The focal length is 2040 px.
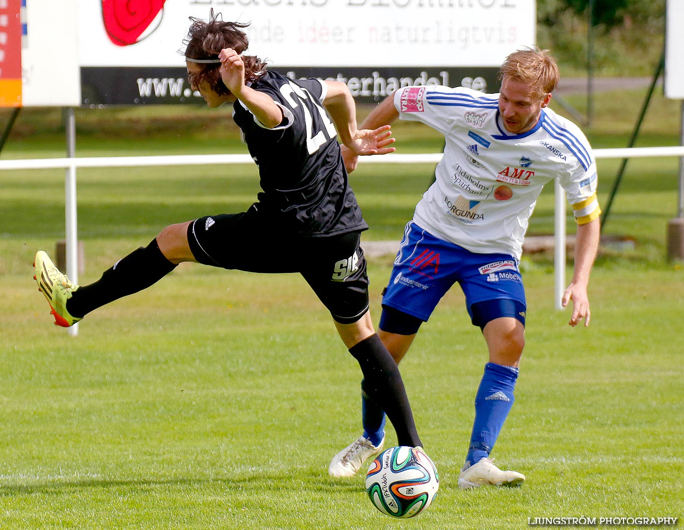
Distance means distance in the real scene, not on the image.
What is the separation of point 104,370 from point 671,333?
506cm

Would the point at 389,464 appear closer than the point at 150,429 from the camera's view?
Yes

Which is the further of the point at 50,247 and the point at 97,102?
the point at 50,247

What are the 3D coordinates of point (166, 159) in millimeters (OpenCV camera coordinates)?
(-1419, -848, 16422)

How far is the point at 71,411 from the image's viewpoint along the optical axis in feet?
42.3

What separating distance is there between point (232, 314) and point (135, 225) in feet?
43.5

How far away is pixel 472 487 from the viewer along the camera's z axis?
948cm

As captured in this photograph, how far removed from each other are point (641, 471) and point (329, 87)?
246 centimetres

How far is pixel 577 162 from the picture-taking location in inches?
386

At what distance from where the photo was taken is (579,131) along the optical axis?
401 inches

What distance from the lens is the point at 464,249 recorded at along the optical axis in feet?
33.1

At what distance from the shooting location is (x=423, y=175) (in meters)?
50.9

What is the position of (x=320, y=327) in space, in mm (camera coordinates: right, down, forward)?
(-192, 550, 18000)

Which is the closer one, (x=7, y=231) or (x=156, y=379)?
(x=156, y=379)

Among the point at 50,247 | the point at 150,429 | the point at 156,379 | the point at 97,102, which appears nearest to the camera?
the point at 150,429

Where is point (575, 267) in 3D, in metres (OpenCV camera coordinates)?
(1.09, 0.01, 9.51)

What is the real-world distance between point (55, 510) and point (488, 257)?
2498 millimetres

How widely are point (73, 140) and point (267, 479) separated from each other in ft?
33.7

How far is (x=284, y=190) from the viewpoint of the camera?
870 cm

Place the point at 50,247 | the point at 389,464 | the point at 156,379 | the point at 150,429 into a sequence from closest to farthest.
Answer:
1. the point at 389,464
2. the point at 150,429
3. the point at 156,379
4. the point at 50,247

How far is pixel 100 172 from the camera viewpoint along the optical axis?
52.9 metres

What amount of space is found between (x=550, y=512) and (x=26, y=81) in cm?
930

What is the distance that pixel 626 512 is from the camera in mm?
8820
